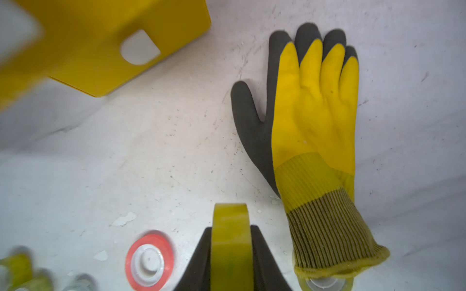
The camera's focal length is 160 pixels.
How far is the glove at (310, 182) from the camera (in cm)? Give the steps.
Real size: about 21.4 cm
Opposite edges: (286, 33), (326, 276)
Size in pixels = sqrt((326 - 286)^2 + (276 - 33)^2) = 246 px
Depth = focal length * real size / size in pixels = 160 * 21.4 / 246 = 13.9 cm
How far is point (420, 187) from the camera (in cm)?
16.1
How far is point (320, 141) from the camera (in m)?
0.156
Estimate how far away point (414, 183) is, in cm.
16.2
